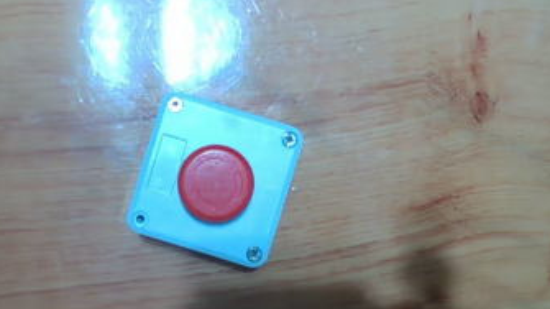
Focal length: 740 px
Q: How far from the camera would you say the surface at <447, 48> is?
(1) 442 mm (2) 212 mm
A: 1
Q: What's the range from the camera to the surface at <347, 301>?
(1) 144 mm (2) 436 mm (3) 302 mm (4) 209 mm
A: 2
Q: i need the depth for the surface at <41, 239>
(1) 1536 mm (2) 217 mm (3) 800 mm (4) 416 mm
A: 4
Q: what is distance of the surface at <422, 229> to the camera
(1) 202 mm (2) 964 mm (3) 92 mm (4) 441 mm
A: 4
Q: How far is the surface at <41, 81> from where the picture was taken?
(1) 416 mm (2) 45 mm (3) 94 mm (4) 198 mm
A: 1
Q: Guess how far the surface at <437, 133> is from the lens.
(1) 441 mm (2) 241 mm
A: 1
